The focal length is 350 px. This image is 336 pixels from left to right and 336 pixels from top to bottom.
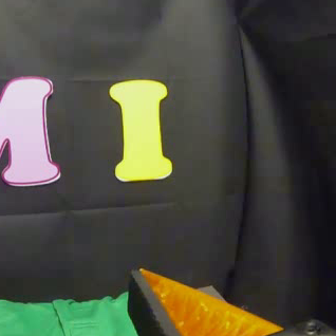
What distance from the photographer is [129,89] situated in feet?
2.96

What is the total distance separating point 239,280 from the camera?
1.02 m

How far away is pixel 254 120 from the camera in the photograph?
97.8 centimetres

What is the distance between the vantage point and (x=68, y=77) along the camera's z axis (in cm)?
83.6

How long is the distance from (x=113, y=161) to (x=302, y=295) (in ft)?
2.31

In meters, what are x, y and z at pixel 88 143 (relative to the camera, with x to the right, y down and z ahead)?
(-0.203, -0.073, 0.868)

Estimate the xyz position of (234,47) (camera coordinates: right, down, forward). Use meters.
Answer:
(0.220, -0.394, 0.977)

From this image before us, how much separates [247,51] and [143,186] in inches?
21.44

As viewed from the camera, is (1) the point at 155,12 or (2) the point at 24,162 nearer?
(2) the point at 24,162

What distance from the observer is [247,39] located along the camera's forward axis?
0.96 metres

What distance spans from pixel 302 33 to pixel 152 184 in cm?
60.7

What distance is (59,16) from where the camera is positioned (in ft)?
2.67

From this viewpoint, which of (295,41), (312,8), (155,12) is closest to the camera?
(312,8)

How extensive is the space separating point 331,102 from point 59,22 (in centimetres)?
74.2

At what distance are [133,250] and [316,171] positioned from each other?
0.54m

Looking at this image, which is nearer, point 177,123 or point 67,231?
point 67,231

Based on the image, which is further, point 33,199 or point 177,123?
point 177,123

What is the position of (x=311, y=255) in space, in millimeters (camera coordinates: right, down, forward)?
(413, 273, 870)

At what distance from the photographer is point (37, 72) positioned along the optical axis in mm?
801

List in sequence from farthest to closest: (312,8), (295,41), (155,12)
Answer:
(155,12), (295,41), (312,8)

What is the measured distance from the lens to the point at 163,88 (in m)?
0.94

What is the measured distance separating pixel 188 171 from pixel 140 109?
0.781 ft

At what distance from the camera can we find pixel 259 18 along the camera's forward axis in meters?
0.88
